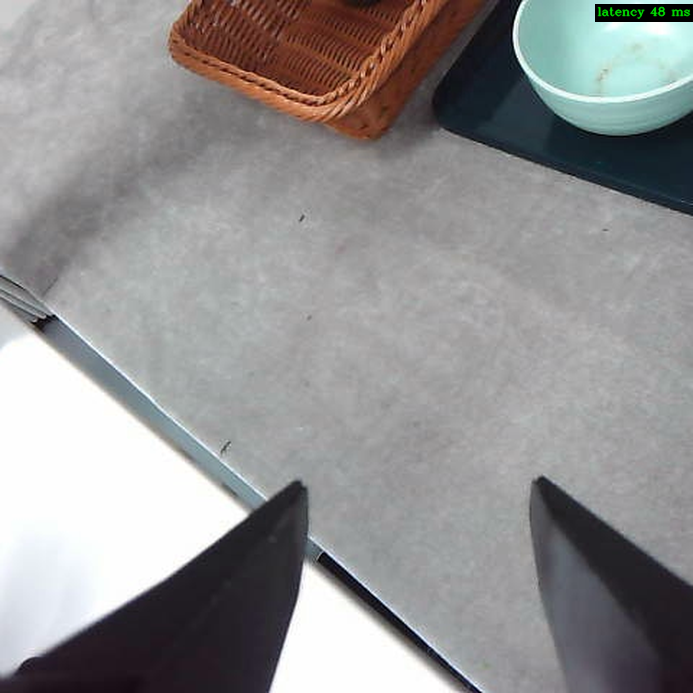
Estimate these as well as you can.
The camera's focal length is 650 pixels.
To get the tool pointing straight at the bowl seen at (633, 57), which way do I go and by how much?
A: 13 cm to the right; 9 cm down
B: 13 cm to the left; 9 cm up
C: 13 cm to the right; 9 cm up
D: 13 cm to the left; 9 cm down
C
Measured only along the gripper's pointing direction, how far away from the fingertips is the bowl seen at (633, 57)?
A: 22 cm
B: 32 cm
B
